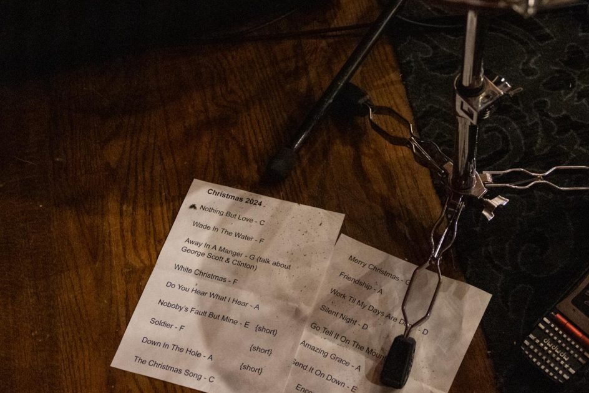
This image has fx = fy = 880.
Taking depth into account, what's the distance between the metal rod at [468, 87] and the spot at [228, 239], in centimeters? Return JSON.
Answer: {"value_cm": 44.0}
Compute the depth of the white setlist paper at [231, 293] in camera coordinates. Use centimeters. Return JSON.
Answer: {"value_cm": 121.9}
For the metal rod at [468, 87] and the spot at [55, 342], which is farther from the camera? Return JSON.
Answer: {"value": "spot at [55, 342]"}
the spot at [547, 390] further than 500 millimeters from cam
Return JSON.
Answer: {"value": true}
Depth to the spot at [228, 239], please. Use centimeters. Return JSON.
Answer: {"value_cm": 125.3}
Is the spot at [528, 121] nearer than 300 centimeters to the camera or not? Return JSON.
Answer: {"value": true}
